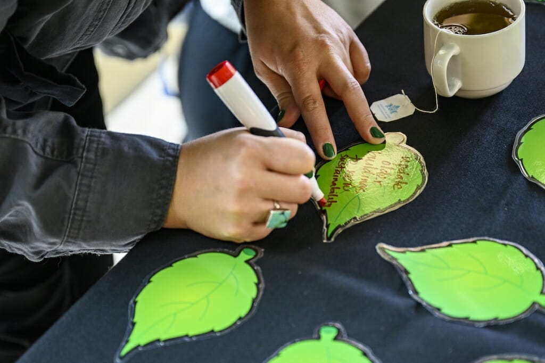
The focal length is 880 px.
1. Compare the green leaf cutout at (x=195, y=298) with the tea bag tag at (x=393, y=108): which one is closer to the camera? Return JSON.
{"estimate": "green leaf cutout"}
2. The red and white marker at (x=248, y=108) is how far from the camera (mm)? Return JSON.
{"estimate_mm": 581}
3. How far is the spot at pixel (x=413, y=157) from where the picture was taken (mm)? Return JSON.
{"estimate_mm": 634}
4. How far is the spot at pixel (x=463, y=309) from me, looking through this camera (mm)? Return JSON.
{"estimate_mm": 533}
